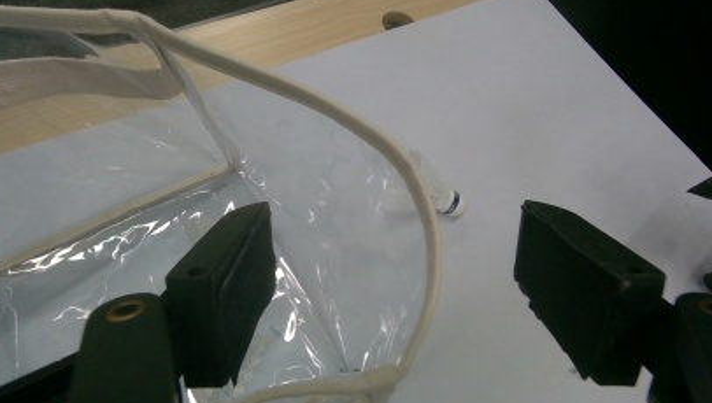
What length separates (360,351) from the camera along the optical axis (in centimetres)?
32.6

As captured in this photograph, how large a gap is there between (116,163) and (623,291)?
0.382m

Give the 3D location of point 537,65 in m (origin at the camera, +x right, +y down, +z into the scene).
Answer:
(0.249, -0.186, 0.519)

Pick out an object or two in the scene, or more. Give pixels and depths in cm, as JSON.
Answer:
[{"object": "white table", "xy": [549, 107], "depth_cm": 49.2}]

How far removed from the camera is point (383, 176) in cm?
39.7

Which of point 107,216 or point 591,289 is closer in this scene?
point 591,289

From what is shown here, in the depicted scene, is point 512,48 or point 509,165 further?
point 512,48

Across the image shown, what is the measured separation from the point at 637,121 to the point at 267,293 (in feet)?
1.989

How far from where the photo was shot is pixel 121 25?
0.534 ft

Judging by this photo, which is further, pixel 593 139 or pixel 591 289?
pixel 593 139

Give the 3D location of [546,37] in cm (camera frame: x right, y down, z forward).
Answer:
(27.4, -23.7, 54.5)

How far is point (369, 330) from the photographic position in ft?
1.097

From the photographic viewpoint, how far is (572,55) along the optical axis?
54.3cm

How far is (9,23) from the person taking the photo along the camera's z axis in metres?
0.163

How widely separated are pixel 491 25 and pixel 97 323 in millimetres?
585

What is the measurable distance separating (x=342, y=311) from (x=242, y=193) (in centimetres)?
14.2

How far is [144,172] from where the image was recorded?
0.341 meters

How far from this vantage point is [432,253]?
15.1 centimetres
